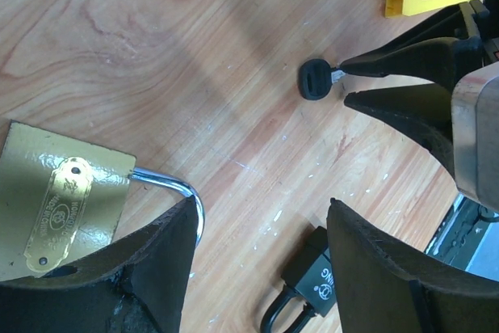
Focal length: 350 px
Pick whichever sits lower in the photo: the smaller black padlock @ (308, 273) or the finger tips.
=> The smaller black padlock @ (308, 273)
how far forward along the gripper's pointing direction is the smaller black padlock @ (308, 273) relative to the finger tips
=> About 13 mm
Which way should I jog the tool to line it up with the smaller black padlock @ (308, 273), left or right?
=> Right
